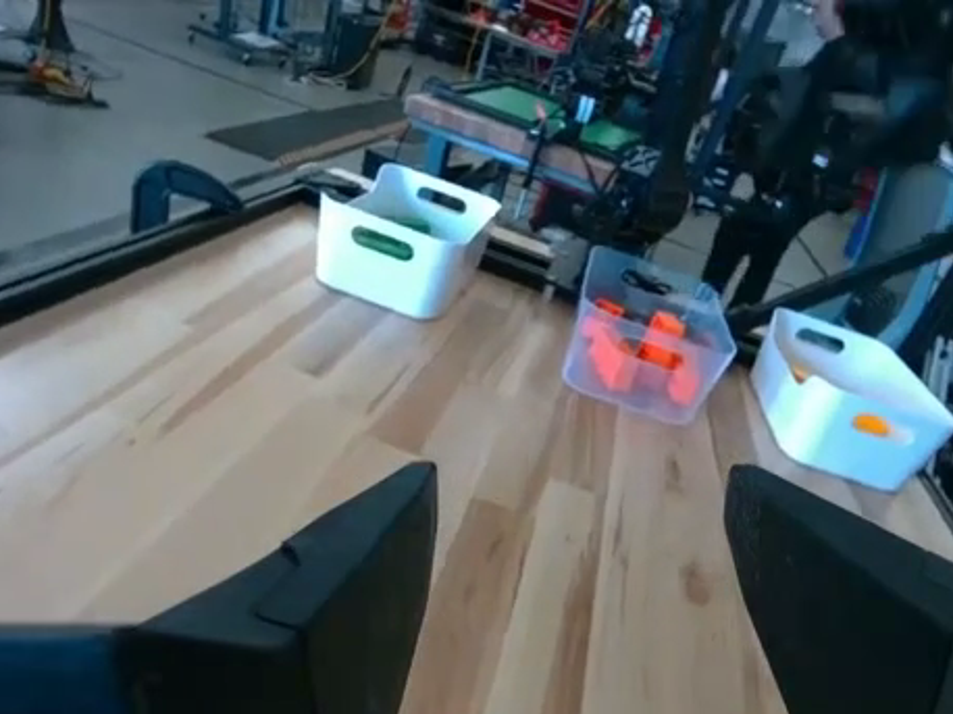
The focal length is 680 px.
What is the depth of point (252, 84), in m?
4.489
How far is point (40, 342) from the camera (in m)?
0.424
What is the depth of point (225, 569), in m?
0.324
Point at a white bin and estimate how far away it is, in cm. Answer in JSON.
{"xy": [858, 419], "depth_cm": 58.2}
